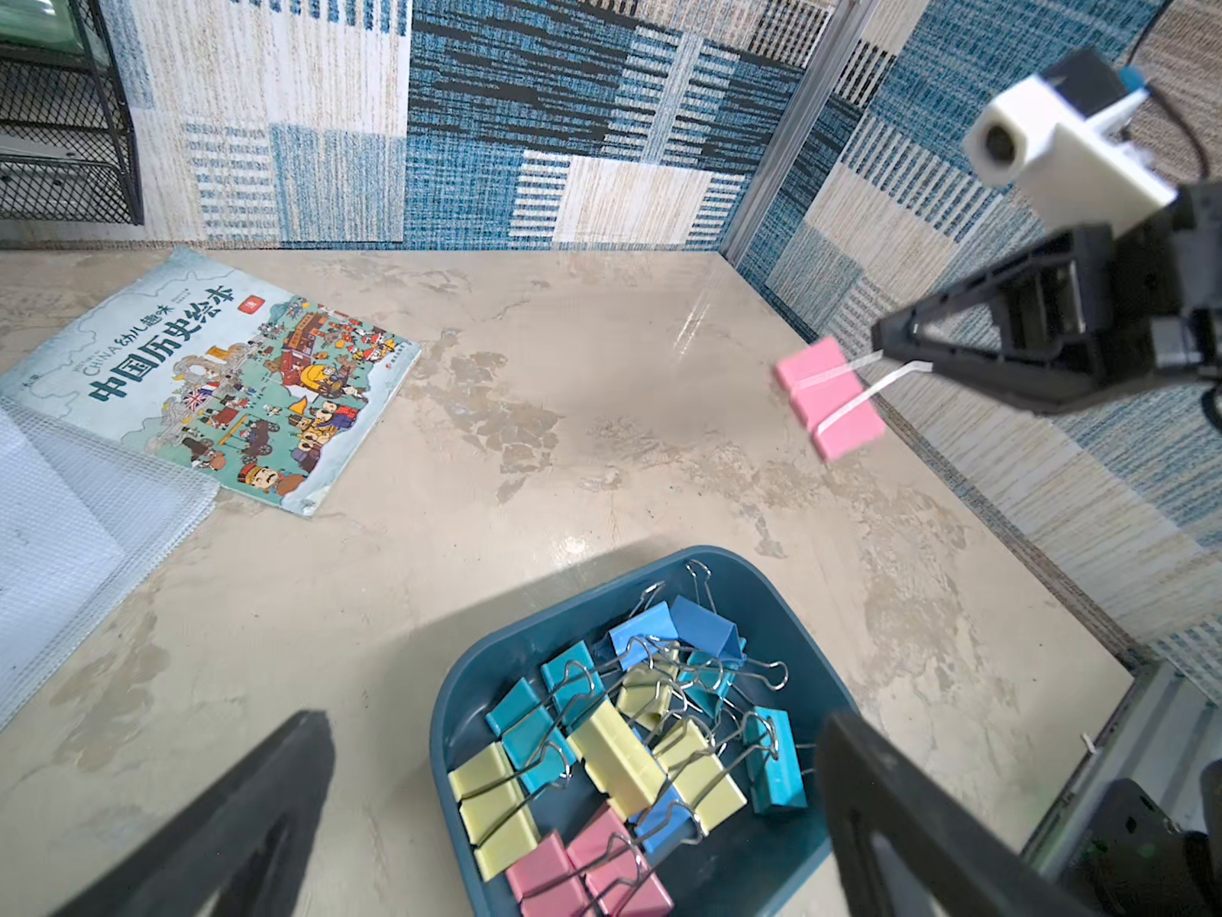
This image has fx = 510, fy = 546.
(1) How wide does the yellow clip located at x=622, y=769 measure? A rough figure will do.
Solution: Around 4 cm.
